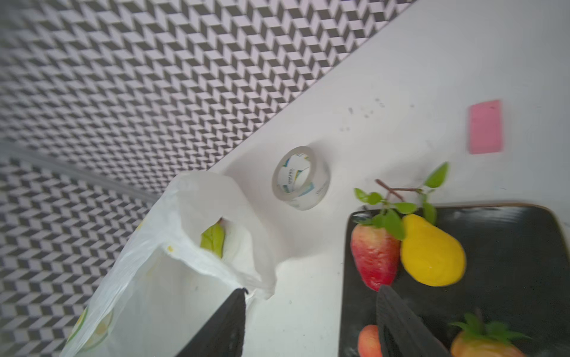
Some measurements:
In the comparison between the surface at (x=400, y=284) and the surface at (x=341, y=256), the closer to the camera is the surface at (x=400, y=284).
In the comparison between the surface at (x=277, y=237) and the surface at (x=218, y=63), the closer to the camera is the surface at (x=277, y=237).
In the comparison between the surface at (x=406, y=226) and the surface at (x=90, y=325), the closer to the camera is the surface at (x=406, y=226).
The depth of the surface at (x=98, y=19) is 38.6 centimetres.
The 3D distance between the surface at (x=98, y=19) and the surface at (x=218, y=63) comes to 21.8 centimetres.
